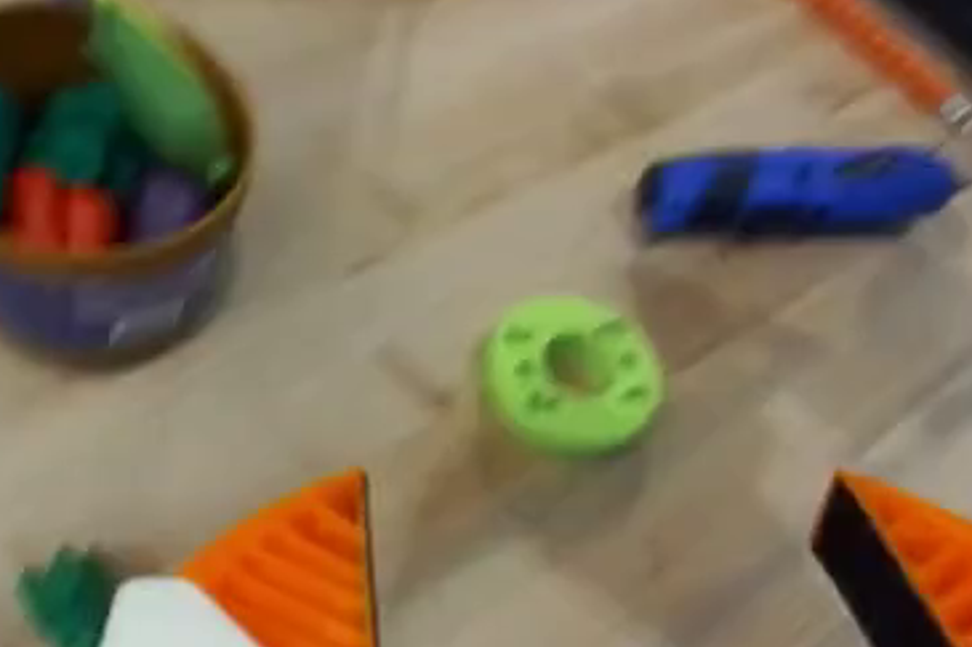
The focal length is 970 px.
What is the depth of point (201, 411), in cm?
44.2
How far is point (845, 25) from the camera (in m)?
0.685
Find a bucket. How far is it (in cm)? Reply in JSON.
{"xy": [99, 307], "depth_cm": 38.4}
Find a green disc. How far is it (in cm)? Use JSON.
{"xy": [573, 374], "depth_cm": 49.3}
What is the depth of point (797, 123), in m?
0.633
